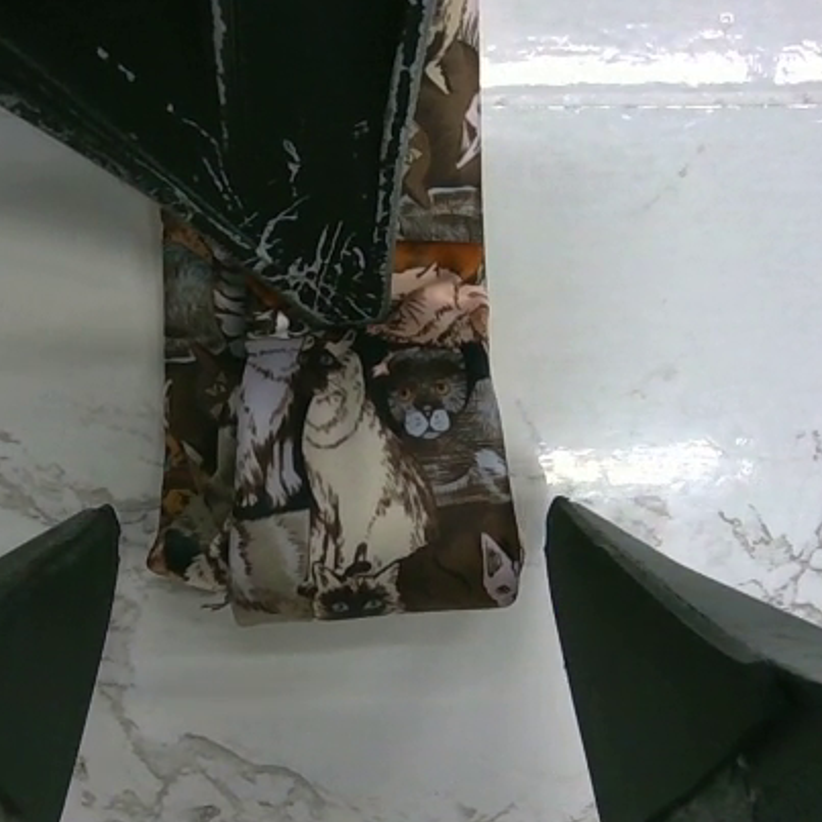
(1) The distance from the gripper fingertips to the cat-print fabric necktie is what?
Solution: approximately 24 millimetres
